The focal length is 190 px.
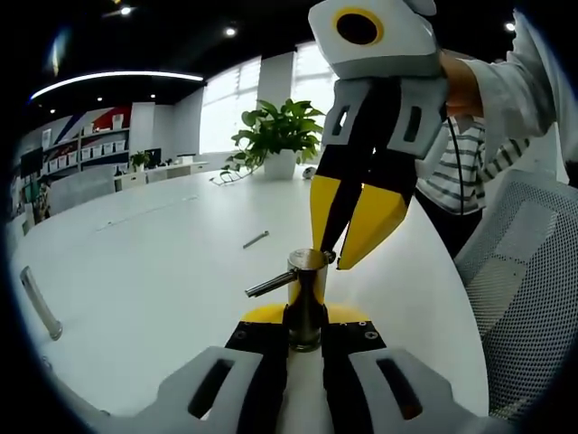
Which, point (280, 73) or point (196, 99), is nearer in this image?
point (280, 73)

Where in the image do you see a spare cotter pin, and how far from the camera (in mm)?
(256, 239), 246 mm

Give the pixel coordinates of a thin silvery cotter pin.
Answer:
[268,284]

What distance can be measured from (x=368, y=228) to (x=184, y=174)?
11.507 feet

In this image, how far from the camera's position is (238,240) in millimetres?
243

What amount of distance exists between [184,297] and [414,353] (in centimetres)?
18.3

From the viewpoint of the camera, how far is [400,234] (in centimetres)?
28.7

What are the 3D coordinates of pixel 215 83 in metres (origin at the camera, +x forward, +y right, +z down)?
(3.025, -1.879, -2.952)

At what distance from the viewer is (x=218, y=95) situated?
306.1cm

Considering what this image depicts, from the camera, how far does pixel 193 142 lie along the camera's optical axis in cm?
362.6

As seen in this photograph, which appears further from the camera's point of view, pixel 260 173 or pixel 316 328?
pixel 260 173

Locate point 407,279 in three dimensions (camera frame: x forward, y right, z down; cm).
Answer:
(17.2, 11.1, 6.2)

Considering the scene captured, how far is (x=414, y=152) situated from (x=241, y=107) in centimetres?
362.6

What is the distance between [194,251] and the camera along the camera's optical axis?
0.204 metres

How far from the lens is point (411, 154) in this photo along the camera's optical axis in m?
0.079

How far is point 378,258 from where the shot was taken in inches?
8.52

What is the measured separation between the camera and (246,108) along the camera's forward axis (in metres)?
2.835

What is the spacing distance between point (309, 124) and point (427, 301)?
2.379ft

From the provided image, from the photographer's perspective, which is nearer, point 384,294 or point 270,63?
point 384,294
